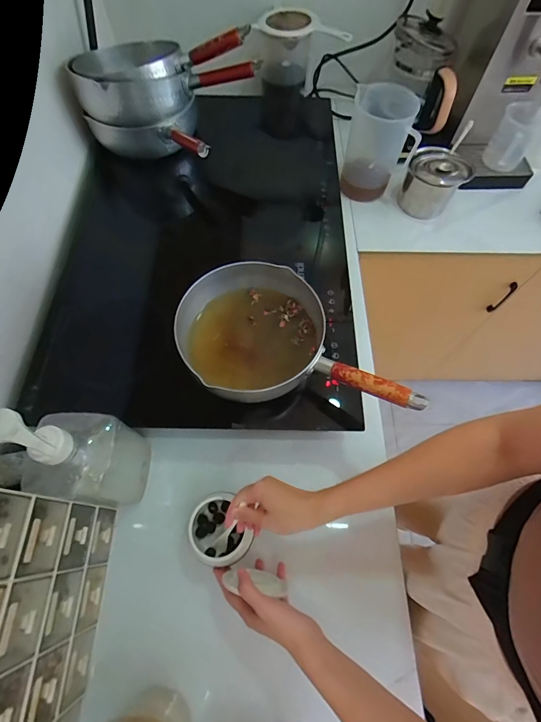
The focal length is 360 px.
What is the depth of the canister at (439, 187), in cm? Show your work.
Edge pixels: (457, 153), (404, 212)
Actual size: about 19.4 cm
Size in the image = sqrt((457 - 404)^2 + (212 - 153)^2) = 79 px
Distance from the camera = focal length * actual size / size in the image = 360 * 19.4 / 79 = 88.4 cm
